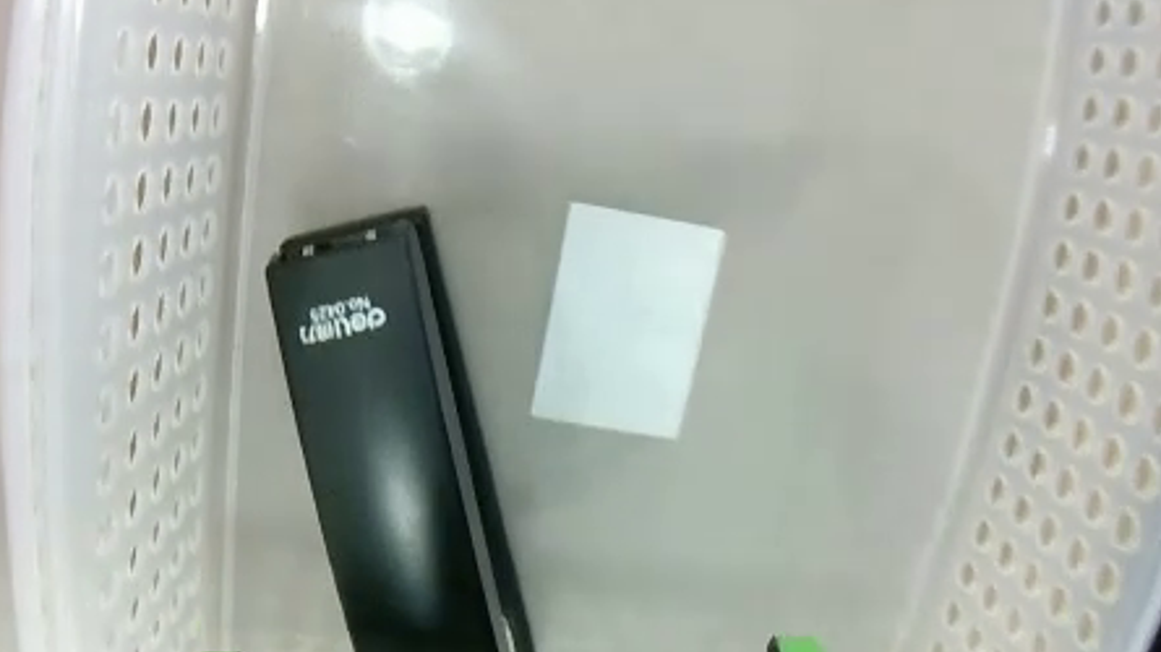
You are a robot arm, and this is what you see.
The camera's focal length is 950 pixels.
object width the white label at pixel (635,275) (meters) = 0.035
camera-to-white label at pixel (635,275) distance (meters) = 0.208
